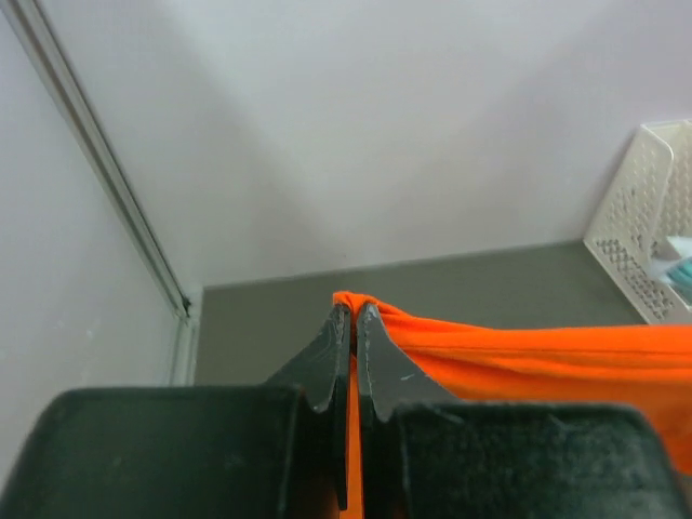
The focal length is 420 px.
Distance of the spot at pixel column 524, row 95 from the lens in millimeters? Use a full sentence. The scene depth at the spot at pixel column 524, row 95 is 647 mm.
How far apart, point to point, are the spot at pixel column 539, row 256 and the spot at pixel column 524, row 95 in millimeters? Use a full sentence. A string stretched from the spot at pixel column 539, row 256 to the spot at pixel column 524, row 95 would measure 362 mm.
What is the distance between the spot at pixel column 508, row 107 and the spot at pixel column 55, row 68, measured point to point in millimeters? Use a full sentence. The vector from the spot at pixel column 508, row 107 to the spot at pixel column 55, row 68 has a length of 622 mm.
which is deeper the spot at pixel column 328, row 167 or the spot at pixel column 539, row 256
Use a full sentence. Comparing the spot at pixel column 328, row 167 with the spot at pixel column 539, row 256, the object at greater depth is the spot at pixel column 539, row 256.
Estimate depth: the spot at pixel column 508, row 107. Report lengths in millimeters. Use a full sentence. The spot at pixel column 508, row 107 is at a depth of 657 mm.
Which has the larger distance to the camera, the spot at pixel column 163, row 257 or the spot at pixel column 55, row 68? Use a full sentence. Of the spot at pixel column 163, row 257 and the spot at pixel column 55, row 68, the camera is farther from the spot at pixel column 163, row 257.
